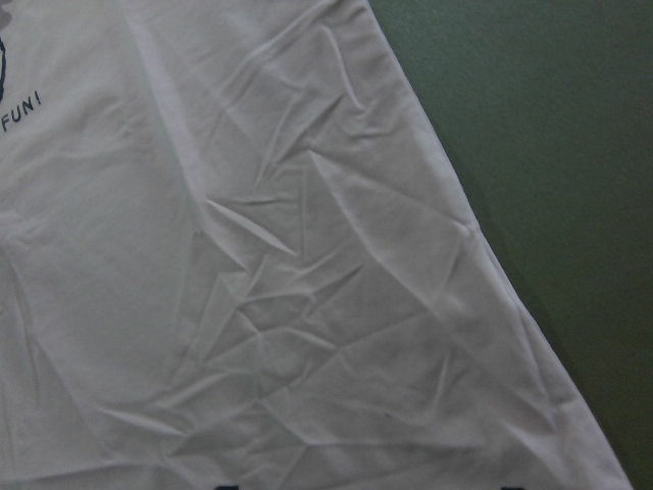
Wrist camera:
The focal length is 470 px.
the point at column 571, row 311 depth (from camera) - 16.7 cm
the point at column 236, row 35 depth (from camera) - 22.6 cm
the point at column 435, row 137 depth (from camera) - 18.9 cm
the point at column 429, row 360 depth (from camera) - 18.0 cm
the point at column 150, row 135 depth (from camera) - 23.8 cm
the point at column 415, row 107 depth (from camera) - 19.3 cm
the point at column 457, row 354 depth - 17.7 cm
the point at column 435, row 137 to the point at column 429, row 360 dist - 8.8 cm
